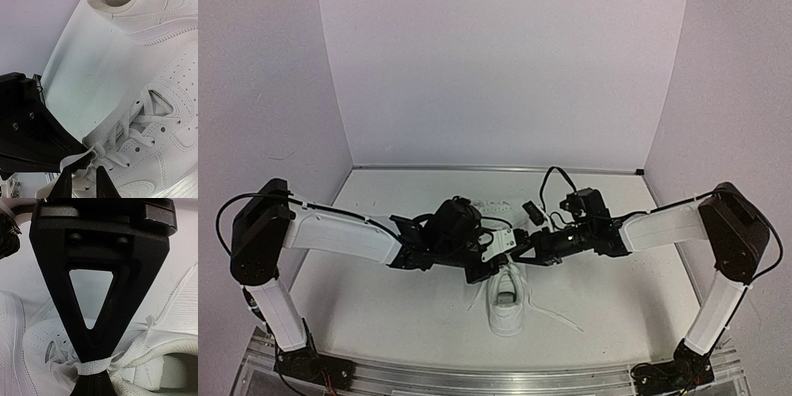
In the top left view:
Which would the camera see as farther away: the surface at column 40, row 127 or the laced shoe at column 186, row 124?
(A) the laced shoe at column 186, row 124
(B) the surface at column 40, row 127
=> B
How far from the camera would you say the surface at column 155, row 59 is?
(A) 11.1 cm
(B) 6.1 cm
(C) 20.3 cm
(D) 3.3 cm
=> C
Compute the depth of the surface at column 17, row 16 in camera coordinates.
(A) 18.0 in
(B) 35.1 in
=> A
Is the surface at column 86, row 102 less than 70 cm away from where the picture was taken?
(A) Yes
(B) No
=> A
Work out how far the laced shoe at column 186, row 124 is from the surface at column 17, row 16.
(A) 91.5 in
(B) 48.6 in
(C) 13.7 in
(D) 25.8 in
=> D
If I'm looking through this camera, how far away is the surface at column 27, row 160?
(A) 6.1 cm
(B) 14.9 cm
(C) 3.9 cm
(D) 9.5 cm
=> D
